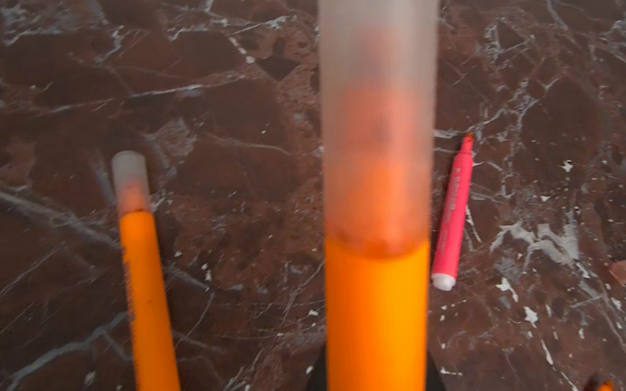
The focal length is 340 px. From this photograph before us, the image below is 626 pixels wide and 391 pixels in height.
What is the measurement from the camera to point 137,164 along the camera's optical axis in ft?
0.713

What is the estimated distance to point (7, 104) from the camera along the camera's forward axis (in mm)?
230

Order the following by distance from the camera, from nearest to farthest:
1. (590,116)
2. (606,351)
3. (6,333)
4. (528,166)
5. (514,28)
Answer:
(6,333), (606,351), (528,166), (590,116), (514,28)

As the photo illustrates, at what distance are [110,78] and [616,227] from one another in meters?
0.406

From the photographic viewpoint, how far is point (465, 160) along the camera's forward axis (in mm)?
245

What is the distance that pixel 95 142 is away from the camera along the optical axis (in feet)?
0.748

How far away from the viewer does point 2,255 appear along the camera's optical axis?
7.93 inches

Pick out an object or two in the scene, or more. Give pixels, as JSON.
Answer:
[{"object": "translucent pen cap", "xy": [377, 69]}]

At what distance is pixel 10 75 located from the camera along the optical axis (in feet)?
0.779

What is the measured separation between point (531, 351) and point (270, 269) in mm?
174

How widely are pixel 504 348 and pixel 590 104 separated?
10.88 inches

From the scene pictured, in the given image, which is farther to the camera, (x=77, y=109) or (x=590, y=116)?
(x=590, y=116)

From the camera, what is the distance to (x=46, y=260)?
203 millimetres

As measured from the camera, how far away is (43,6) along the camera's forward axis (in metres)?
0.259

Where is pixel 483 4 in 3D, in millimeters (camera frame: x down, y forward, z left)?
(-209, 351, -199)

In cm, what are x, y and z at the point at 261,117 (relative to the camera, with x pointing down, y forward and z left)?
(-5.3, 25.0, 3.5)

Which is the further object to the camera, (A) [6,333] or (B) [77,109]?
(B) [77,109]

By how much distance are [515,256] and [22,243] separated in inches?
11.48
